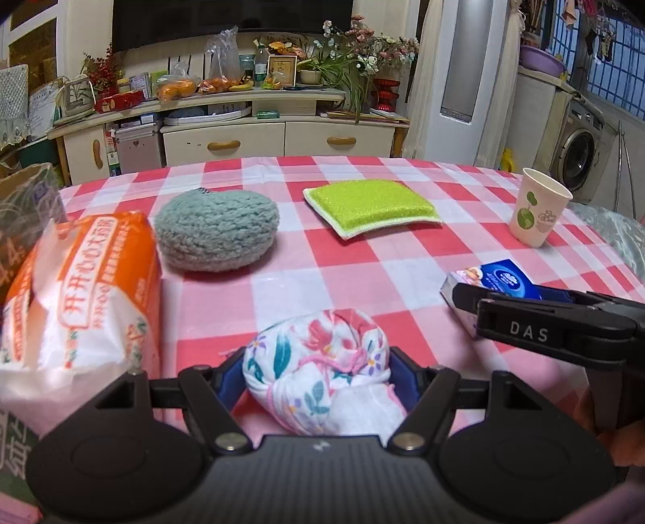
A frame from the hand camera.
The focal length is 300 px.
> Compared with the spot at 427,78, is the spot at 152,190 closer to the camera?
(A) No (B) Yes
(B)
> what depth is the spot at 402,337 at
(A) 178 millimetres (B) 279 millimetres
(A)
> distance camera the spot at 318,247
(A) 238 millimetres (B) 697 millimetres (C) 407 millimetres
(A)
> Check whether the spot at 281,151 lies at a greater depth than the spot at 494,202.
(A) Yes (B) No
(A)
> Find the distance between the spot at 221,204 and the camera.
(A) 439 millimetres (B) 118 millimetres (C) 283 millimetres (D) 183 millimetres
(D)
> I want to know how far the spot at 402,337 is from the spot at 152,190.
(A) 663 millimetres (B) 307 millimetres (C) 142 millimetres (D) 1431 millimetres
(B)
